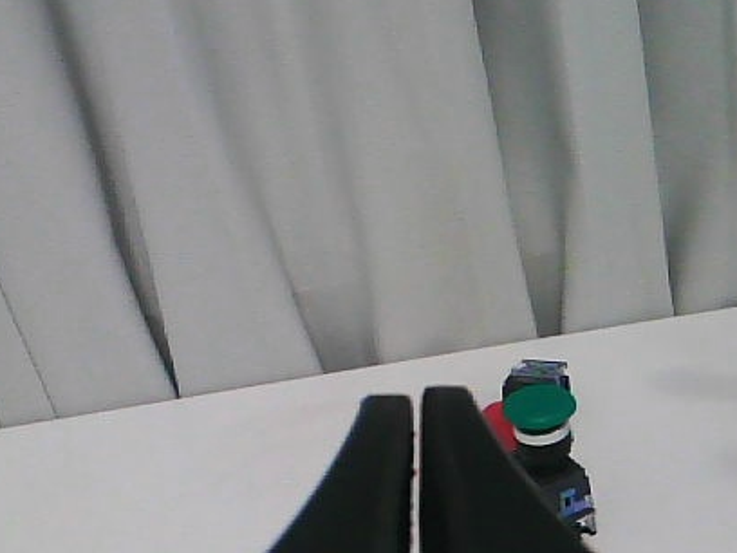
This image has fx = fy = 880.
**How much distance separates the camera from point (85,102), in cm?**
63.0 centimetres

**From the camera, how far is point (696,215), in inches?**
25.2 inches

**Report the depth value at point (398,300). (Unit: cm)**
67.1 centimetres

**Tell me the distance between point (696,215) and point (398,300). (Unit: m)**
0.232 metres

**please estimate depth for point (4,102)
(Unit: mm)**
613 millimetres

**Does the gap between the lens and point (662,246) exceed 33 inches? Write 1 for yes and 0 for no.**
0

